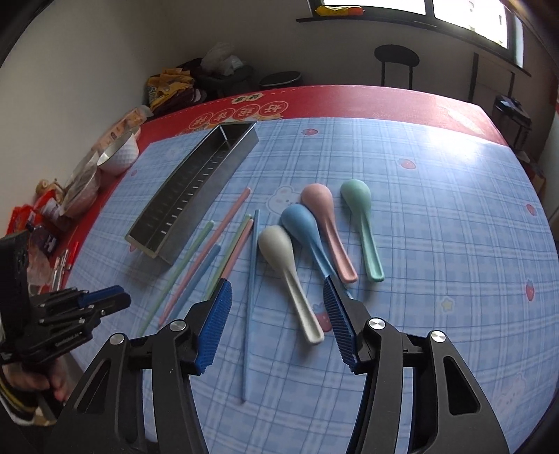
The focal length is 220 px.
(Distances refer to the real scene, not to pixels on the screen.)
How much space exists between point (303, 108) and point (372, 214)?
1.041 ft

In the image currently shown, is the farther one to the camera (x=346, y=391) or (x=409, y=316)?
(x=409, y=316)

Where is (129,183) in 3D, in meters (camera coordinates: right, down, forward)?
(-0.376, -0.126, 0.453)

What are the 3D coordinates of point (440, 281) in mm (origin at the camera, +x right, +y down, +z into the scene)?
(176, 53, 177)

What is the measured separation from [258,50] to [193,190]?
3.792ft

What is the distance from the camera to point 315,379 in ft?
0.53

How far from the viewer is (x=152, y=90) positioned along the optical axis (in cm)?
81.2

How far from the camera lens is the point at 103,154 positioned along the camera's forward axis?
49.8 centimetres

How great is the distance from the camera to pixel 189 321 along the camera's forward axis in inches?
3.17

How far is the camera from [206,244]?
0.891ft

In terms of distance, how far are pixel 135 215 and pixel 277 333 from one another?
357mm

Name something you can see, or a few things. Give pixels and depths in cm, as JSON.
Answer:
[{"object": "long blue chopstick", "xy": [251, 297], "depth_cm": 22.1}, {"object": "white spoon", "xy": [280, 251], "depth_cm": 22.6}]

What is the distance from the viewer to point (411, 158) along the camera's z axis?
27.5cm

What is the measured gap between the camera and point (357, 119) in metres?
0.36

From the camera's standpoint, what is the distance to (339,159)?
1.007ft

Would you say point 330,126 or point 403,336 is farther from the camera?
point 330,126

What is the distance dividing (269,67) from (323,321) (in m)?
1.35

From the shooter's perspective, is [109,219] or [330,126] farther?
[109,219]
